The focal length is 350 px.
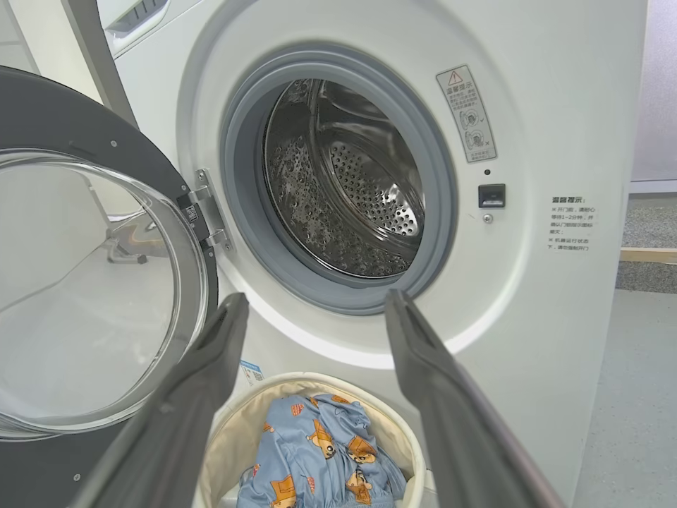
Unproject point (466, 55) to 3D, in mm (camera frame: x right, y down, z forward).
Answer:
(101, -159, 280)

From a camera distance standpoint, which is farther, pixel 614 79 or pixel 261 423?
pixel 261 423

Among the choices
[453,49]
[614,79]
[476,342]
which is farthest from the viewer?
[476,342]

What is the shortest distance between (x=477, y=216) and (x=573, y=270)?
92 mm

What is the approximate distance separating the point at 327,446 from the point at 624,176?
0.428 metres

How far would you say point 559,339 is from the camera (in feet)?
1.110

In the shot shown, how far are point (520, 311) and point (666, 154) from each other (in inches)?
42.27

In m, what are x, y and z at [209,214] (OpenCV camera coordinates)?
(-0.206, -0.062, 0.535)

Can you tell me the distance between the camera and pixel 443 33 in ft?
0.922

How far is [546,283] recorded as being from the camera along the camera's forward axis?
1.049 feet

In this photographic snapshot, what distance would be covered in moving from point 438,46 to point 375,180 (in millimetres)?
505

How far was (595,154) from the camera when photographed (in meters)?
0.259

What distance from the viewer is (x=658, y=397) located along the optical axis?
0.629m

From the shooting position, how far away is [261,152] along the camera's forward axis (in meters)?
0.524

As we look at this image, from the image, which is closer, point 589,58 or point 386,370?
point 589,58

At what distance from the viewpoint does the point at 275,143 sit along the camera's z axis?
55.6 centimetres

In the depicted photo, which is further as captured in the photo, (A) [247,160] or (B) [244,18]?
(A) [247,160]

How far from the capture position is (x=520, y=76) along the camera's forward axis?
0.259 meters

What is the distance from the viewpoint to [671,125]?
0.982 metres

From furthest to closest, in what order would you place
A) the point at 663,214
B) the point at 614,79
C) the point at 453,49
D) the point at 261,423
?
the point at 663,214
the point at 261,423
the point at 453,49
the point at 614,79

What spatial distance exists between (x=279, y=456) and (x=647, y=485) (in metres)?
0.533

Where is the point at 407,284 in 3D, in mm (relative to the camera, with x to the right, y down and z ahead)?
(81, 37, 420)

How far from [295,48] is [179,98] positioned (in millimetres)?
195
